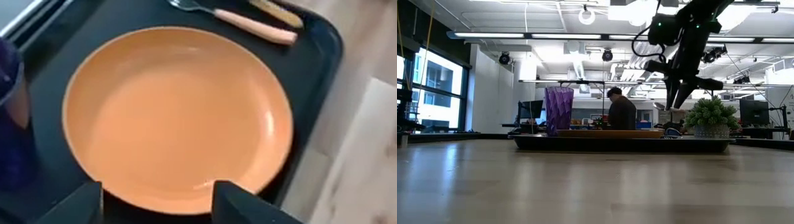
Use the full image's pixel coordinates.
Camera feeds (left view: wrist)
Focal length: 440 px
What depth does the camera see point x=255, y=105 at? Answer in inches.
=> 21.0 inches.
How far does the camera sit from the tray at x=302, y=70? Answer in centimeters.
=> 59.7 centimeters.
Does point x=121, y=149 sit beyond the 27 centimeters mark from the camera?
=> Yes.
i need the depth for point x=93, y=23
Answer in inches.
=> 23.7 inches.
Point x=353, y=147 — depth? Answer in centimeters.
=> 53.7 centimeters.
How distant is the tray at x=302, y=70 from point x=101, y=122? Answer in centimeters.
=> 27.2 centimeters.
